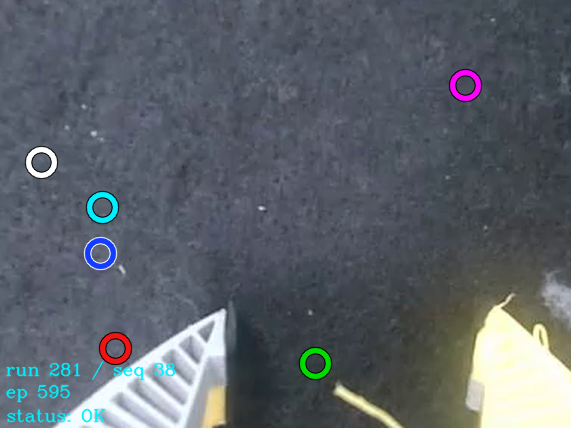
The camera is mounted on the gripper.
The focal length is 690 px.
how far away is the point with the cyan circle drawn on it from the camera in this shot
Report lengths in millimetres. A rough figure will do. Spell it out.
one hundred eighteen millimetres

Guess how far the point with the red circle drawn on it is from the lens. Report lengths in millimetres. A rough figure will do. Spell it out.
one hundred eighteen millimetres

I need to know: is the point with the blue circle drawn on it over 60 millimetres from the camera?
yes

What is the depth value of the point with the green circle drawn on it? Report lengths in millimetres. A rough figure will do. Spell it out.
one hundred twenty millimetres

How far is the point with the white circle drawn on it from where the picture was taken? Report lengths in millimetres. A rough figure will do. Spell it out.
one hundred eighteen millimetres

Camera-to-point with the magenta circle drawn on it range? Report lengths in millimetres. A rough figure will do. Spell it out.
one hundred twenty-one millimetres

